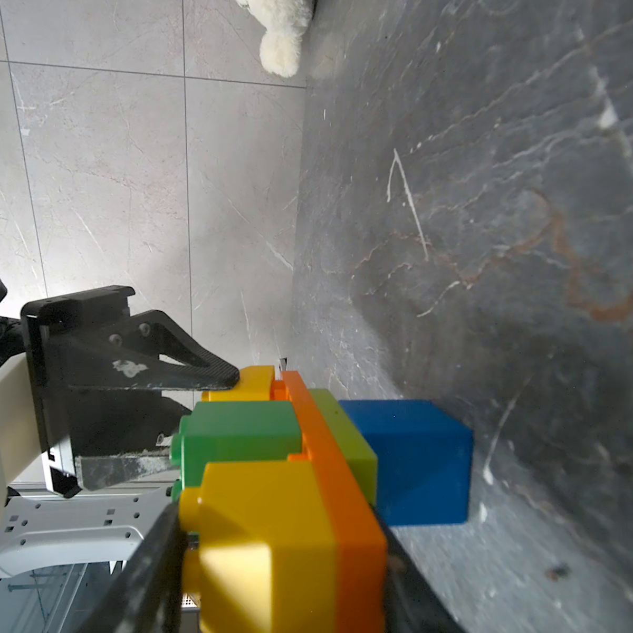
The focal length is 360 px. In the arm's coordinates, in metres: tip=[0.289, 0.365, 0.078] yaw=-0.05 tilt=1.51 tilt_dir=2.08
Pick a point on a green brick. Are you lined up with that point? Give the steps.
Green brick: at (360, 456)
Going straight down, the gripper lands at: (520, 524)
Error right in the picture ≈ 0.007 m, ignoring height (the point only appears left of the landing spot because of the viewpoint)
Error up in the picture ≈ 0.014 m
Picture right, in the arm's axes = (cos(yaw), sin(yaw)) = (cos(-0.05), sin(-0.05)) = (0.999, -0.050)
Picture up, in the arm's axes = (-sin(yaw), cos(yaw)) = (0.050, 0.999)
Move = error right × picture right + error up × picture up = 0.007 × (0.999, -0.050) + 0.014 × (0.050, 0.999) = (0.008, 0.014) m
Goal = tip + move = (0.289, 0.365) + (0.008, 0.014) = (0.297, 0.379) m
Distance to move = √(0.008² + 0.014²) = 0.016 m
Lined up (within 0.02 m)? 0.016 < 0.02, so yes
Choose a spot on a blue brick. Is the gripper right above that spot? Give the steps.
Blue brick: at (423, 444)
Going straight down, the gripper lands at: (520, 524)
Error right in the picture ≈ -0.014 m
Error up in the picture ≈ 0.023 m
Picture right, in the arm's axes = (cos(yaw), sin(yaw)) = (cos(-0.05), sin(-0.05)) = (0.999, -0.050)
Picture up, in the arm's axes = (-sin(yaw), cos(yaw)) = (0.050, 0.999)
Move = error right × picture right + error up × picture up = -0.014 × (0.999, -0.050) + 0.023 × (0.050, 0.999) = (-0.013, 0.024) m
Goal = tip + move = (0.289, 0.365) + (-0.013, 0.024) = (0.276, 0.389) m
Distance to move = √((-0.013)² + 0.024²) = 0.027 m
Lined up (within 0.02 m)? 0.027 ≥ 0.02, so no
